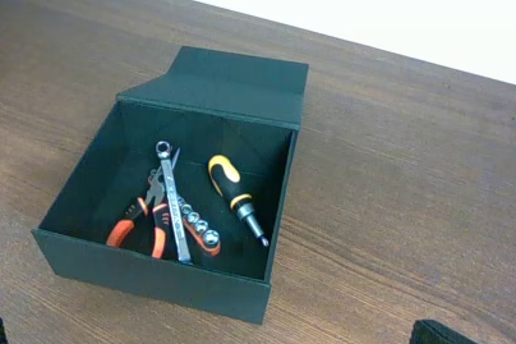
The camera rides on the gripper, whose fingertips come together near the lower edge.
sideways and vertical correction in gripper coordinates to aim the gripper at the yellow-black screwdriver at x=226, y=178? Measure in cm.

The sideways and vertical offset from the gripper's axis to the yellow-black screwdriver at x=226, y=178 is 1.9 centimeters to the right and 10.6 centimeters down.

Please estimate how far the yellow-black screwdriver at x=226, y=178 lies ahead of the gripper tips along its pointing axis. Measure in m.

Only counting the approach direction, the yellow-black screwdriver at x=226, y=178 is forward of the fingertip plane by 0.340 meters.

